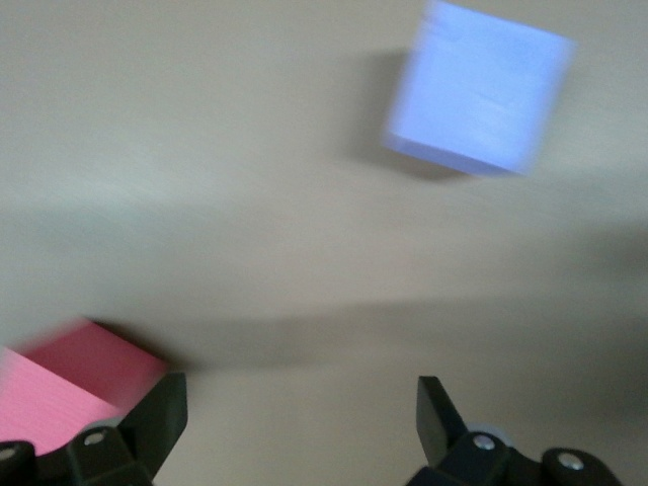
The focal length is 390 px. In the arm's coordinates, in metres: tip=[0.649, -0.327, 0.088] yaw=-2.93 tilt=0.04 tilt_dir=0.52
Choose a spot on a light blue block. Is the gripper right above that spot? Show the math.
Light blue block: at (478, 90)
Going straight down, the gripper lands at: (317, 327)
Gap right in the picture: about 0.080 m
Gap up in the picture: about 0.129 m
Picture right, in the arm's axes = (cos(yaw), sin(yaw)) = (cos(-2.93), sin(-2.93)) = (-0.978, -0.210)
Picture up, in the arm's axes = (-sin(yaw), cos(yaw)) = (0.210, -0.978)
Move = gap right * picture right + gap up * picture up = 0.080 * (-0.978, -0.210) + 0.129 * (0.210, -0.978) = (-0.051, -0.143) m
New position = tip + move = (0.649, -0.327) + (-0.051, -0.143) = (0.598, -0.470) m
Distance to move = sqrt((-0.051)^2 + (-0.143)^2) = 0.152 m
Lined up (within 0.02 m)? 0.152 >= 0.02, so no
